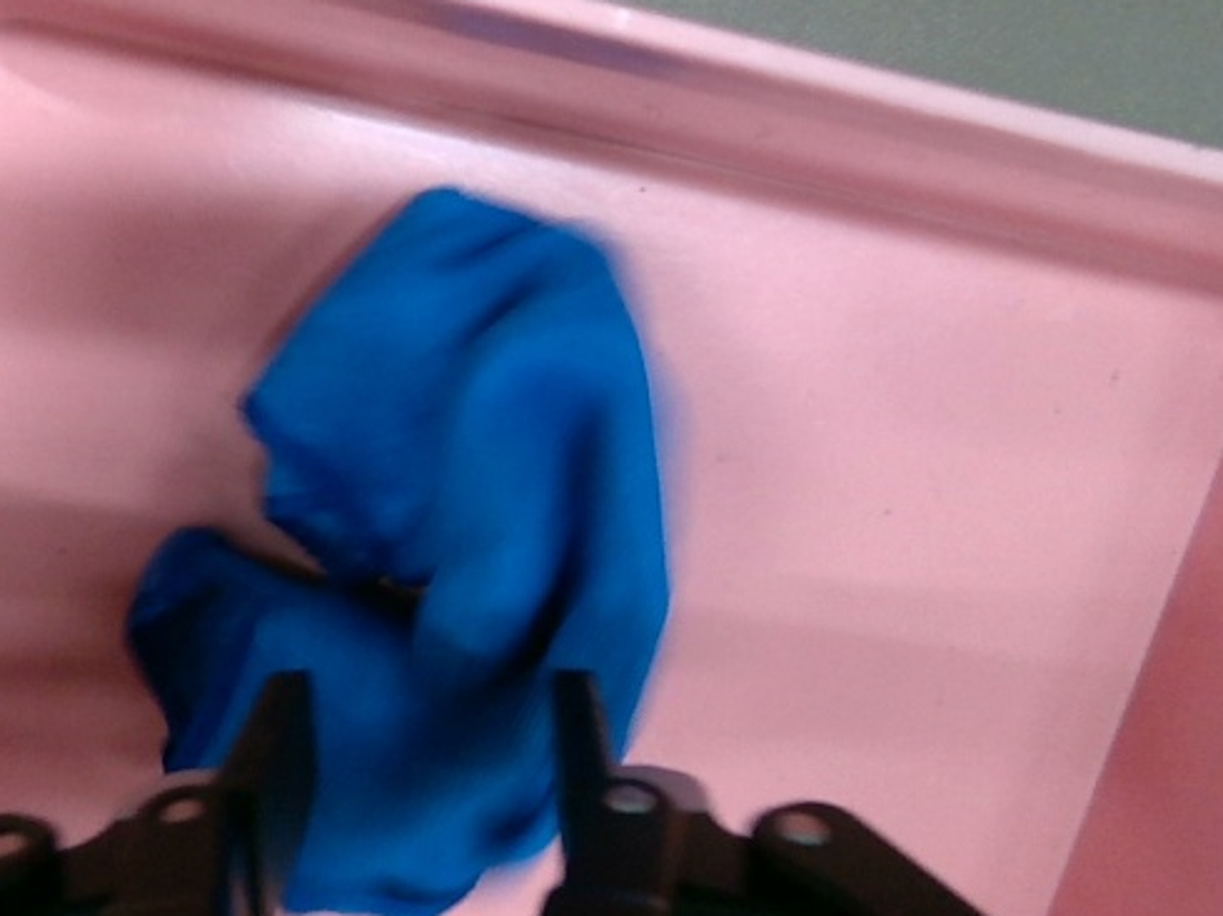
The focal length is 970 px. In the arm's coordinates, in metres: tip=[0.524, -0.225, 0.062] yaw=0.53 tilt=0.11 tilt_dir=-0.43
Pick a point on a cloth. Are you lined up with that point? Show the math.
Cloth: at (425, 705)
Spot straight below the gripper: (429, 722)
Offset right in the picture ≈ -0.001 m
Offset up in the picture ≈ 0.004 m
Picture right, in the arm's axes = (cos(yaw), sin(yaw)) = (cos(0.53), sin(0.53)) = (0.863, 0.506)
Picture up, in the arm's axes = (-sin(yaw), cos(yaw)) = (-0.506, 0.863)
Move = offset right · picture right + offset up · picture up = -0.001 · (0.863, 0.506) + 0.004 · (-0.506, 0.863) = (-0.003, 0.003) m
Goal = tip + move = (0.524, -0.225) + (-0.003, 0.003) = (0.521, -0.222) m
Length of the move = √((-0.003)² + 0.003²) = 0.004 m
Lined up (within 0.02 m)? 0.004 < 0.02, so yes
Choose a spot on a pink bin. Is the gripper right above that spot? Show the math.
Pink bin: at (887, 492)
Spot straight below the gripper: (429, 722)
Offset right in the picture ≈ 0.105 m
Offset up in the picture ≈ 0.019 m
Picture right, in the arm's axes = (cos(yaw), sin(yaw)) = (cos(0.53), sin(0.53)) = (0.863, 0.506)
Picture up, in the arm's axes = (-sin(yaw), cos(yaw)) = (-0.506, 0.863)
Move = offset right · picture right + offset up · picture up = 0.105 · (0.863, 0.506) + 0.019 · (-0.506, 0.863) = (0.081, 0.070) m
Goal = tip + move = (0.524, -0.225) + (0.081, 0.070) = (0.605, -0.155) m
Length of the move = √(0.081² + 0.070²) = 0.107 m
Lined up (within 0.02 m)? 0.107 ≥ 0.02, so no
